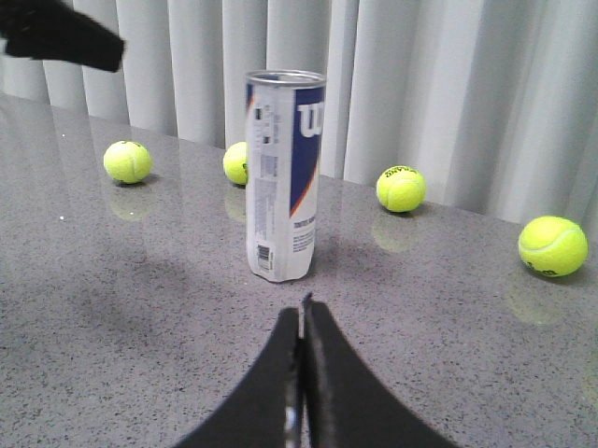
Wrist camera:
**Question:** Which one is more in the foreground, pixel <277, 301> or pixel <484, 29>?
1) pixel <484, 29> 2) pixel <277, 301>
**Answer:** 2) pixel <277, 301>

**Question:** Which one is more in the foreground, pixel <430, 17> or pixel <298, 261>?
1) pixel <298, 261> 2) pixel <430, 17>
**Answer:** 1) pixel <298, 261>

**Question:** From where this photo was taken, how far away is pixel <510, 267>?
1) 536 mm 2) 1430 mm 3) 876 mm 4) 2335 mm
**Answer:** 1) 536 mm

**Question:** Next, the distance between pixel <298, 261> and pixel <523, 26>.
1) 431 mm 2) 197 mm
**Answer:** 1) 431 mm

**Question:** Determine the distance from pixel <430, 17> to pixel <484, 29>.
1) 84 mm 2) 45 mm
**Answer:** 1) 84 mm

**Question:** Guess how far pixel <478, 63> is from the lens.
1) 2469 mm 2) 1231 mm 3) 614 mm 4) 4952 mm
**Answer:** 3) 614 mm

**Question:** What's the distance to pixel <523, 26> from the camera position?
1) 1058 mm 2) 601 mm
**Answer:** 2) 601 mm

